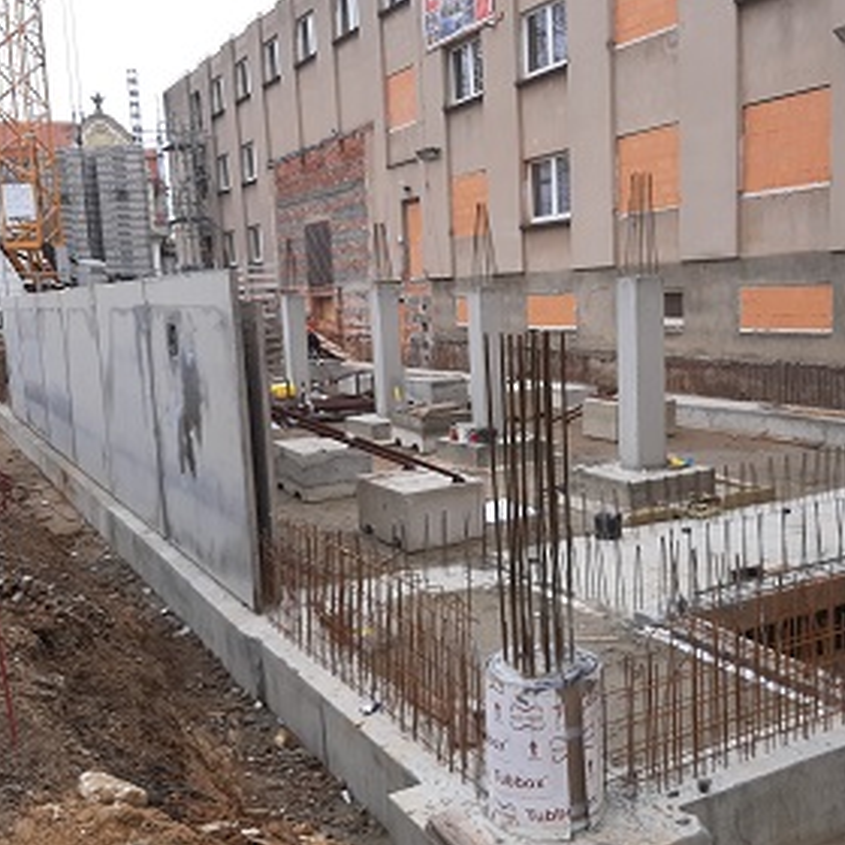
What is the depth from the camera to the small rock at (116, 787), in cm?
336.9
